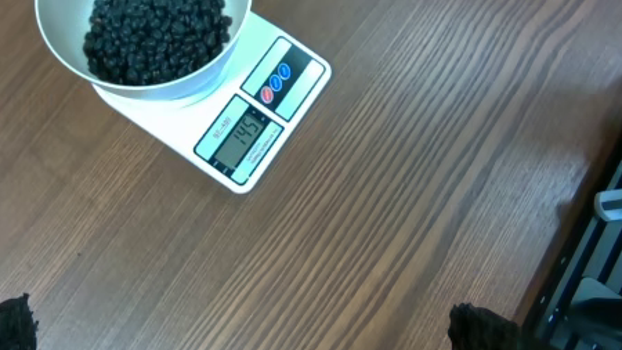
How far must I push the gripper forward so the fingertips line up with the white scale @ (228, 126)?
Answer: About 308 mm
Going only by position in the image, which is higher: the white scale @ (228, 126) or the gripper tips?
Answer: The white scale @ (228, 126)
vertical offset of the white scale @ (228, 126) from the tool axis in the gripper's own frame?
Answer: 73 mm down
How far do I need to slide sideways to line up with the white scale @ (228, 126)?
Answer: 23 mm left
